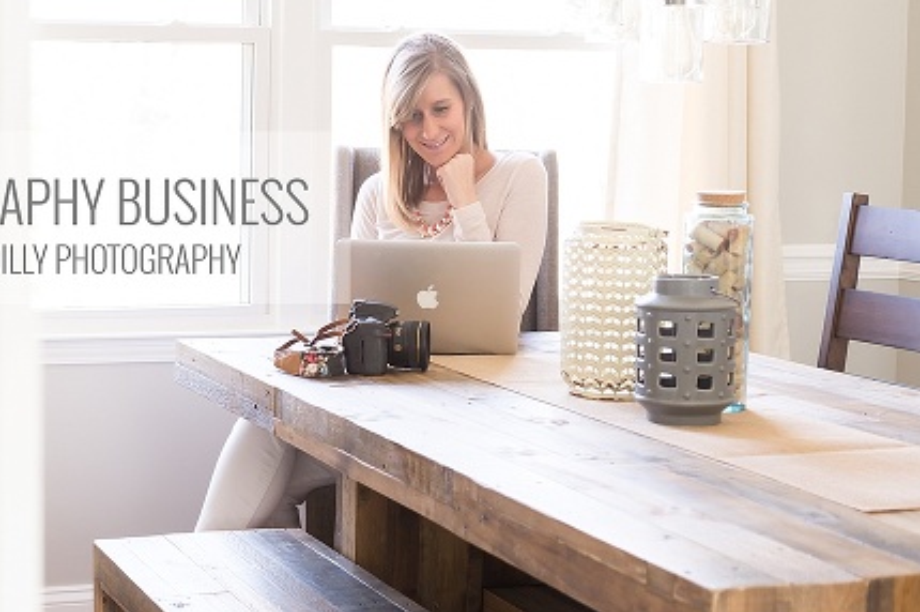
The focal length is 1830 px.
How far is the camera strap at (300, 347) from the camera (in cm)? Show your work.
Endpoints: (289, 374), (347, 317)
True size ≈ 13.1 cm
Size in the image = √((347 - 289)² + (374 - 317)²) = 81 px
Distance = focal length · true size / size in the image = 1830 · 13.1 / 81 = 296.0 cm
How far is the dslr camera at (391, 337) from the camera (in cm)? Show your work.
Endpoints: (341, 339), (430, 339)
True size ≈ 15.0 cm
Size in the image = 430 - 341 = 89 px
Distance = focal length · true size / size in the image = 1830 · 15.0 / 89 = 308.4 cm
